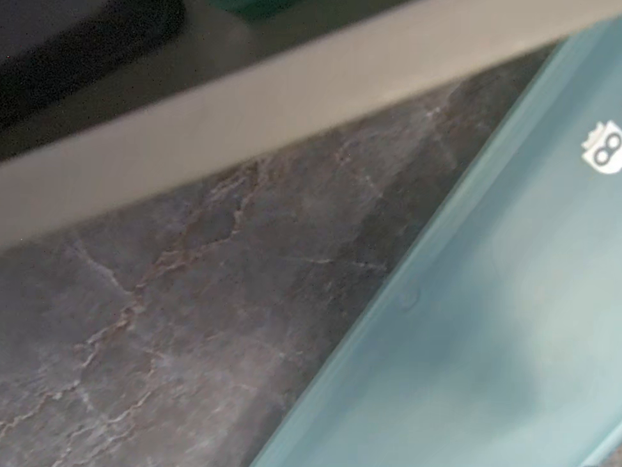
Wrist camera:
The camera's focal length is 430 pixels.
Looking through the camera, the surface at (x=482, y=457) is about 11 cm away.
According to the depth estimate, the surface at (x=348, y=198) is 12 cm from the camera.
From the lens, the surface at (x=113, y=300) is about 13 cm away.
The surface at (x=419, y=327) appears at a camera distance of 10 cm.
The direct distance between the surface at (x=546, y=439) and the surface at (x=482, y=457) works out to 2 cm.
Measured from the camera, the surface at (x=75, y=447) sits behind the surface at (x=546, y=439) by 4 cm.
